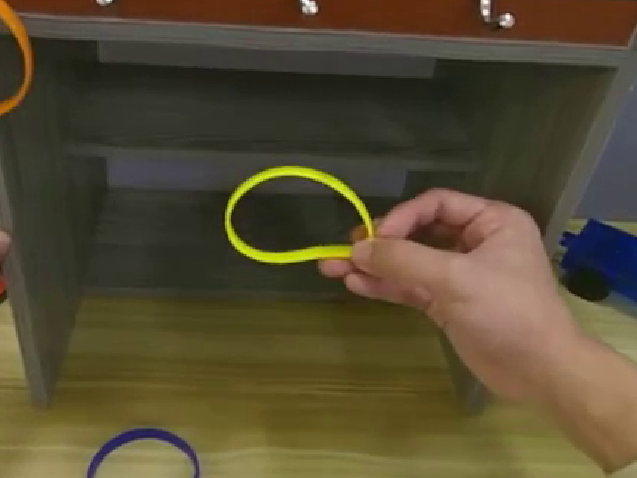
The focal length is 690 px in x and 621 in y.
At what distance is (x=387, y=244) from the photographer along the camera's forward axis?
0.330 metres

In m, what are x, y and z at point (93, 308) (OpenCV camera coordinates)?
(-0.185, 0.063, 0.567)

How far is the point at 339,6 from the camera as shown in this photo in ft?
0.969

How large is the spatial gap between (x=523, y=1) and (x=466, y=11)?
25mm

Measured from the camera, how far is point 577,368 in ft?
1.013

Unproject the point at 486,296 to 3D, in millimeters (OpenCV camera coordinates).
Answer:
(71, 27, 308)

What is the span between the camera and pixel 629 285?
647mm

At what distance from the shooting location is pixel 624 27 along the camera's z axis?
12.45 inches

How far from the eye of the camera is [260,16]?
0.947ft

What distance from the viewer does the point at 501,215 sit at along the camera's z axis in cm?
34.7

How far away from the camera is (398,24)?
30.3cm

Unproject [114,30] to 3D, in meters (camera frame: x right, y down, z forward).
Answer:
(-0.090, -0.101, 0.286)

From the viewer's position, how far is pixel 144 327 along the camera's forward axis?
0.559 metres
